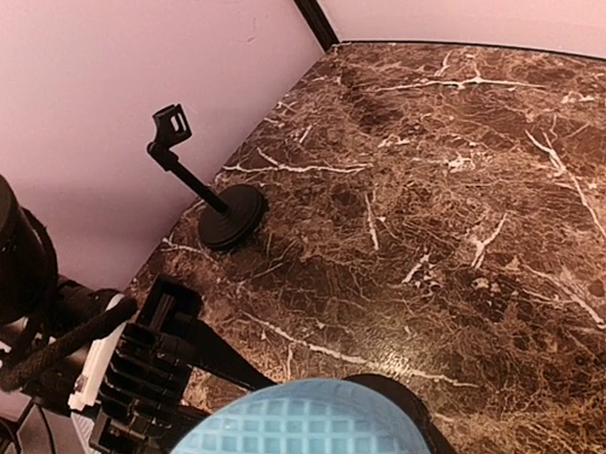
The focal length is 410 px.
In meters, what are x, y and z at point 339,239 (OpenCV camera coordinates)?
(0.043, 0.015, 0.480)

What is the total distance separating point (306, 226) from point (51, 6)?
504 millimetres

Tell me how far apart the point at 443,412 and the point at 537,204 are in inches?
8.87

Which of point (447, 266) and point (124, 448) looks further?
point (447, 266)

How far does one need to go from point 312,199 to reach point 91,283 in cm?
41.3

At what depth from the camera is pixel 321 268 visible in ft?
1.53

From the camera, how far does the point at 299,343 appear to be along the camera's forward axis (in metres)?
0.42

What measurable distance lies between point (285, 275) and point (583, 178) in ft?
1.16

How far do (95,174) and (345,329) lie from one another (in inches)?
18.44

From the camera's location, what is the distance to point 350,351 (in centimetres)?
38.8

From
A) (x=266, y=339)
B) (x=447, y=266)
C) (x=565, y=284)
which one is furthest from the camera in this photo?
(x=266, y=339)

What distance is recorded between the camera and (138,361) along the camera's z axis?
0.399ft

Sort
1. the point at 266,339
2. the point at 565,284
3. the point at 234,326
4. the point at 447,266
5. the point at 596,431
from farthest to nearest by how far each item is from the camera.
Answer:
the point at 234,326
the point at 266,339
the point at 447,266
the point at 565,284
the point at 596,431

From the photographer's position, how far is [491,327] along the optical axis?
331 millimetres

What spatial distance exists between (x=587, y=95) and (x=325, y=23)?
0.55 m

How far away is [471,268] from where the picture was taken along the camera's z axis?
0.38 m

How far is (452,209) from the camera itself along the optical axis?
42.5 cm

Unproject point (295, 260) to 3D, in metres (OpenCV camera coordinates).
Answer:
(-0.009, 0.040, 0.494)

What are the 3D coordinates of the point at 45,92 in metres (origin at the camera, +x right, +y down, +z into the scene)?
(-0.388, -0.203, 0.519)

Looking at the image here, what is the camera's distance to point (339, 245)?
0.47 metres

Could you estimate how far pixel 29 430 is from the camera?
0.57 metres

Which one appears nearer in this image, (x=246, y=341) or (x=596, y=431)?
(x=596, y=431)

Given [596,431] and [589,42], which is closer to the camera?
[596,431]
